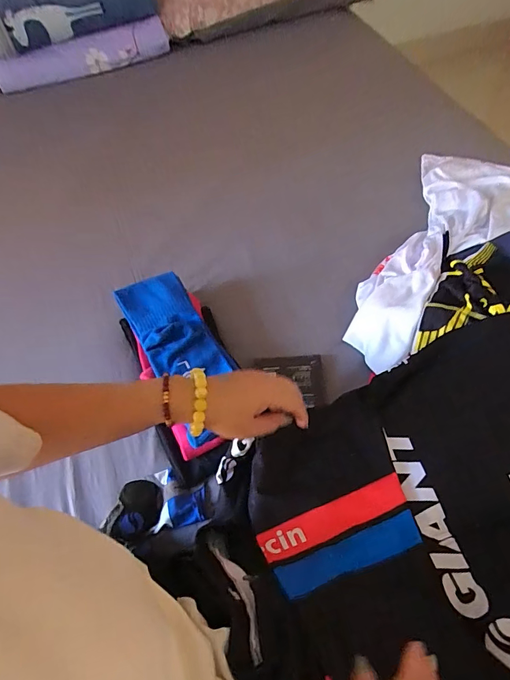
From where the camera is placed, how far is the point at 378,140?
112.9cm

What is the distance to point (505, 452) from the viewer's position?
0.46 metres

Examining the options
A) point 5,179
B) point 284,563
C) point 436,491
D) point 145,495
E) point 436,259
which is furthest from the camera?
point 5,179

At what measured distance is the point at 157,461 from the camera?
56.5 cm

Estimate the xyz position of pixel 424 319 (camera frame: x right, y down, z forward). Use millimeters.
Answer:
(250, -29, 582)

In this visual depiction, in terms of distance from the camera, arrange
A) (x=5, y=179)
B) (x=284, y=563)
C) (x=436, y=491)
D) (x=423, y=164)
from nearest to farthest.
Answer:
(x=284, y=563) → (x=436, y=491) → (x=423, y=164) → (x=5, y=179)

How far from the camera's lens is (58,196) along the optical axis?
1457mm

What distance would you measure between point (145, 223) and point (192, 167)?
0.27 m

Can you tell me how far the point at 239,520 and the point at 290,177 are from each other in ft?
3.68

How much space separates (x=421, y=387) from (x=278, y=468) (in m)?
0.22

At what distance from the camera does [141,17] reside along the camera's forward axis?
121.4 cm

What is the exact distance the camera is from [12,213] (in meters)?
1.47

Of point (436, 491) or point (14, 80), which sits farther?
point (14, 80)

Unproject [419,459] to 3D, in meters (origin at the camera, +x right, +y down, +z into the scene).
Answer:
(0.213, 0.156, 0.497)

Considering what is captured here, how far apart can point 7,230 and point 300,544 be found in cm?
153.9

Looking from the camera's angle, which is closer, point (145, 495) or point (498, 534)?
point (498, 534)

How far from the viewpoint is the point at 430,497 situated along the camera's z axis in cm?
46.8

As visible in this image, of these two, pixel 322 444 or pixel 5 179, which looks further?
pixel 5 179

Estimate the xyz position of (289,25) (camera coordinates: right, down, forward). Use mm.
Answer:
(110, -933, 1287)

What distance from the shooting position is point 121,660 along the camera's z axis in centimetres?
20.0

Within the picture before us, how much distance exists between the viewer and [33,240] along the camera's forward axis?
1528 mm

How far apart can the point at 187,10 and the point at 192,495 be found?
1375mm

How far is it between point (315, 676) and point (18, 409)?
372 mm
